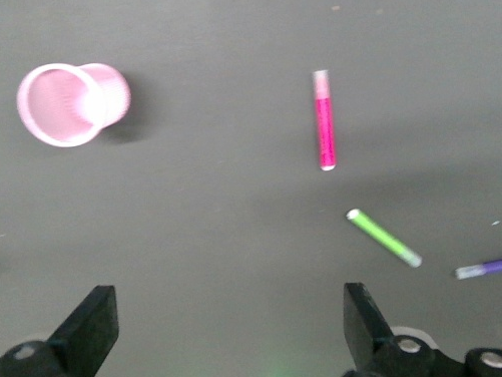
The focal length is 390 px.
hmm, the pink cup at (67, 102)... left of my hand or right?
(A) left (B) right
(A) left
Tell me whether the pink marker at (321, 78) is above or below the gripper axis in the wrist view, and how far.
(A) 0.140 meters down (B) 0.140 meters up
(B) 0.140 meters up
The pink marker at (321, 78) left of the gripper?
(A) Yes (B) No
(B) No
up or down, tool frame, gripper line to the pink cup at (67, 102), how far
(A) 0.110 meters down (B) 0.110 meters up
(B) 0.110 meters up
